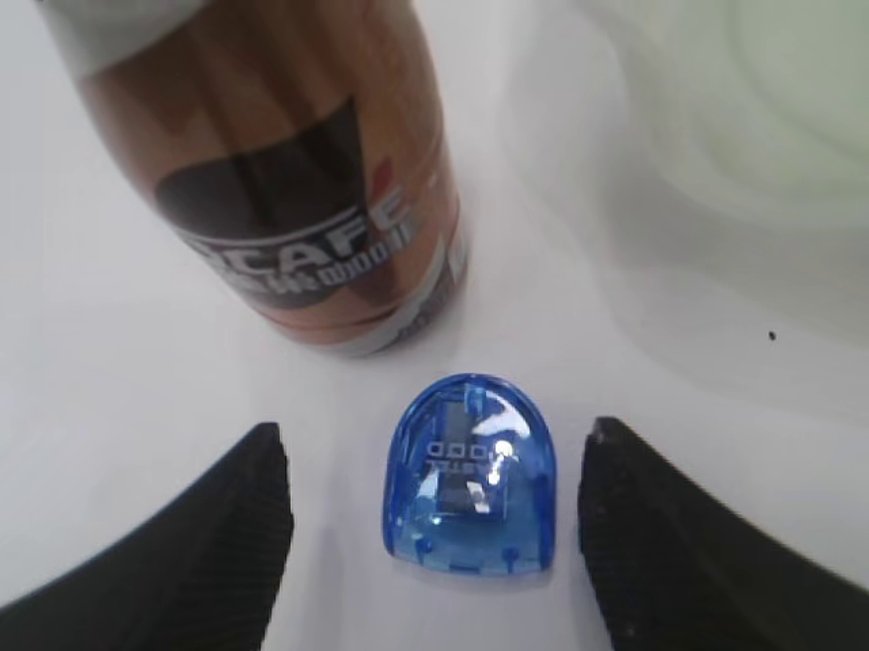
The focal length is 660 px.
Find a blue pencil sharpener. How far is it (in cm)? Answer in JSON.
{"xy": [470, 475], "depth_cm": 14.1}
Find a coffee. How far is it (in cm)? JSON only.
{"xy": [299, 176], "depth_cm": 9.9}
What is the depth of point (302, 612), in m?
0.150
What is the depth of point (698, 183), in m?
0.178
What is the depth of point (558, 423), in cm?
15.9
